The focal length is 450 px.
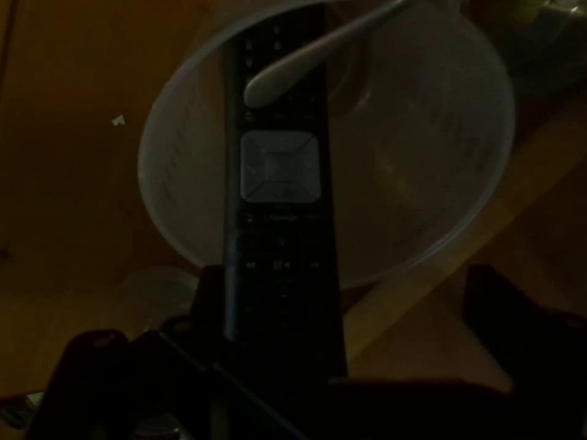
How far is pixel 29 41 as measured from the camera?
239 millimetres

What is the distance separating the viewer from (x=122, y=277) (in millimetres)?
362

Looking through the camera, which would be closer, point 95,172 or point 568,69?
point 568,69

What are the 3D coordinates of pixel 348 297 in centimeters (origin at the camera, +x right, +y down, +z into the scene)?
(4.7, 6.8, 39.3)

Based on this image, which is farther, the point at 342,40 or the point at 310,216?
the point at 310,216

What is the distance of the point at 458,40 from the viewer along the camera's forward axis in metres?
0.16

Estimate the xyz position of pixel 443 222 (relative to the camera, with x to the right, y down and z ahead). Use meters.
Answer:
(0.065, 0.001, 0.202)

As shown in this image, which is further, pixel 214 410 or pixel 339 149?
pixel 339 149

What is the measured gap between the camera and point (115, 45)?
0.807ft

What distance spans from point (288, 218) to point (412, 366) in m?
0.20

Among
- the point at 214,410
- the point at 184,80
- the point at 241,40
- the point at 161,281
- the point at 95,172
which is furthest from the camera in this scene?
the point at 161,281

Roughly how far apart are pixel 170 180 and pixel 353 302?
0.25 m

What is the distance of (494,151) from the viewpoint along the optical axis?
0.590 ft

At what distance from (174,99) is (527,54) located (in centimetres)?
20.8

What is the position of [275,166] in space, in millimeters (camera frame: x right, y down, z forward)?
(-8, -23, 196)

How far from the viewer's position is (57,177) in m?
0.29

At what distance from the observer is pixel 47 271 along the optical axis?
1.140 ft

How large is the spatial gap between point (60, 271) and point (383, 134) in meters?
0.27

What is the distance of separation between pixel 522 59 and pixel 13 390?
0.53m

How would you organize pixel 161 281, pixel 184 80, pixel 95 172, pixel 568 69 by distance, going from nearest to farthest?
pixel 184 80 → pixel 568 69 → pixel 95 172 → pixel 161 281

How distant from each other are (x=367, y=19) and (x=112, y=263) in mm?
282

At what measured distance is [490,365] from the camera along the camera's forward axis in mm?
286

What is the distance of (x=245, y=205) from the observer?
18.9cm
